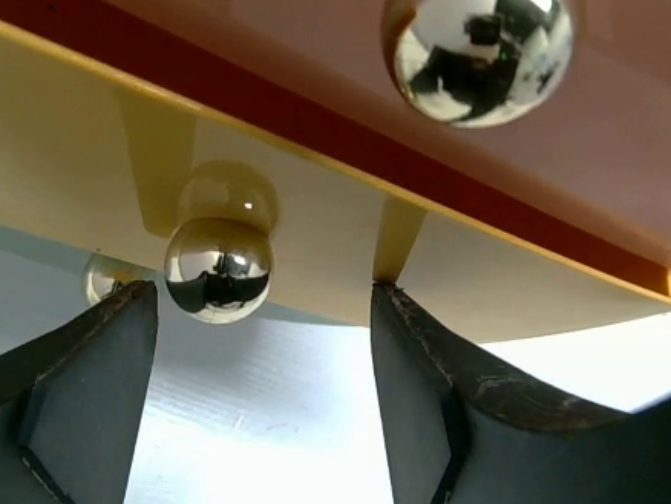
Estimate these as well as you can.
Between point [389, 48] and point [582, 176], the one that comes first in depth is point [389, 48].
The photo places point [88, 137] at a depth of 91 mm.
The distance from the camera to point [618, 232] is 129 mm.
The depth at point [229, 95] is 84 mm.
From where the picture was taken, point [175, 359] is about 253 mm away.
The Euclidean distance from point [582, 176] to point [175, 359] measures 192 mm.
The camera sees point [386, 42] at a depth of 72 mm.
